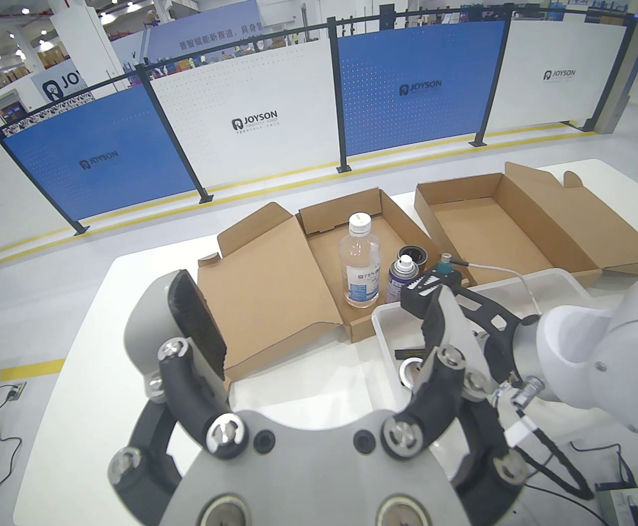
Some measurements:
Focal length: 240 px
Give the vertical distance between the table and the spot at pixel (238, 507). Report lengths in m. Its height is 0.327 m.
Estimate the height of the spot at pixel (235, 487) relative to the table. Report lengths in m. It's 0.325 m up.
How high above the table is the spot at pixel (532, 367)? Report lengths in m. It's 0.186 m up.
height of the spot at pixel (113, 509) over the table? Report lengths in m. Its height is 0.000 m.
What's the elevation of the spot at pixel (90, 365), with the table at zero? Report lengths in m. Its height is 0.000 m.
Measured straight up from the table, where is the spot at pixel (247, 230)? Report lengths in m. It's 0.058 m up.
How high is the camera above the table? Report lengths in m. It's 0.394 m up.
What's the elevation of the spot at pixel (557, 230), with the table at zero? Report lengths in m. Its height is 0.057 m.
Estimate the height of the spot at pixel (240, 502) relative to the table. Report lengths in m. It's 0.326 m up.
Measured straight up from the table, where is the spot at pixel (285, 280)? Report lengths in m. It's 0.047 m up.
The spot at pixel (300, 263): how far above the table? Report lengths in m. Its height is 0.058 m.
